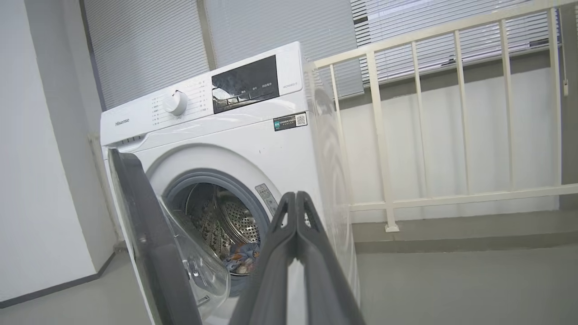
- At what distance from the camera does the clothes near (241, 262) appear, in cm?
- 64.7 centimetres
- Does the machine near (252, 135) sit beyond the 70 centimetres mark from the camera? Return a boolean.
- false
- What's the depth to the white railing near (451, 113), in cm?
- 105.9 centimetres
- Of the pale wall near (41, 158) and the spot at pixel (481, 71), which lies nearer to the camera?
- the spot at pixel (481, 71)
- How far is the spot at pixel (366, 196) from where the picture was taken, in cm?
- 120.8 centimetres
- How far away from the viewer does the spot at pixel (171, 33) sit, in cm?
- 129.7 centimetres
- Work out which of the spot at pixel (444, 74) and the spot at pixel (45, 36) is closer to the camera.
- the spot at pixel (444, 74)
